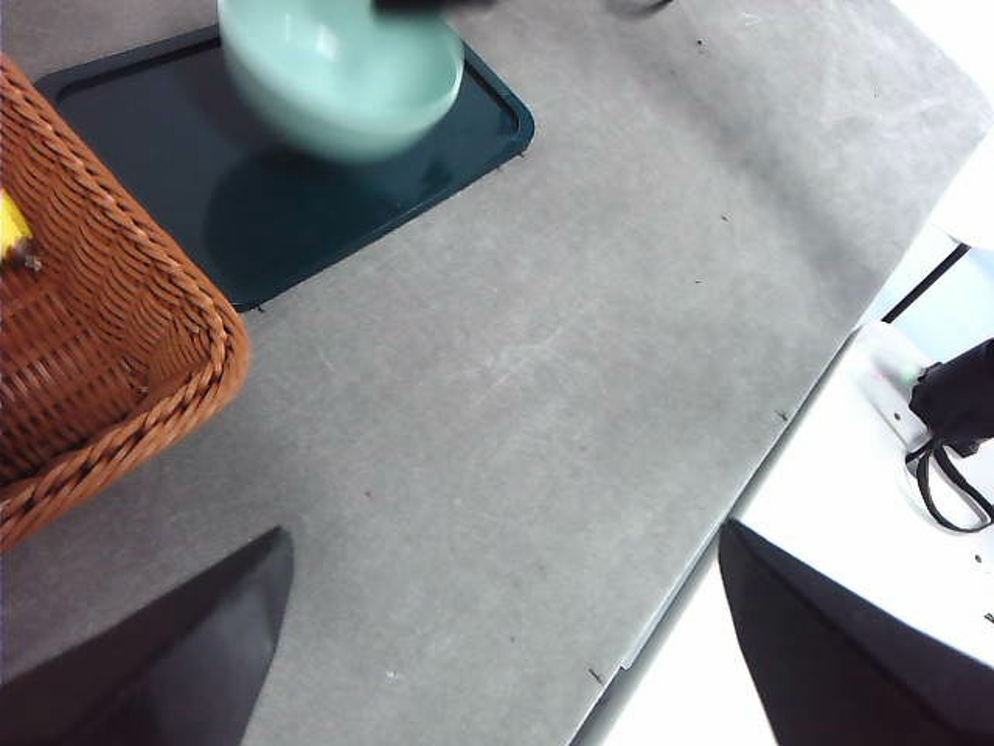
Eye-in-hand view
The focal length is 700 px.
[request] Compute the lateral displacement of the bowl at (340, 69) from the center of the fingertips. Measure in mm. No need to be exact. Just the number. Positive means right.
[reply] -100
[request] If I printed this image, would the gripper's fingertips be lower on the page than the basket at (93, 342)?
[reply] Yep
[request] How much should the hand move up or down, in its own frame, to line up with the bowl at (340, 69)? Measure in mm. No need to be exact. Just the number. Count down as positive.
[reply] -93
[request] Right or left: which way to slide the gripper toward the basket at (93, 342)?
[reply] left
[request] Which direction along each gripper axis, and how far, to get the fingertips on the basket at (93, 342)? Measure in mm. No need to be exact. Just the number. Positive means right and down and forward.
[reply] -186, 26, 195
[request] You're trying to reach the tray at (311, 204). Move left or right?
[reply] left
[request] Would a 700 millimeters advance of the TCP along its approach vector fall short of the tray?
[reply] Nope
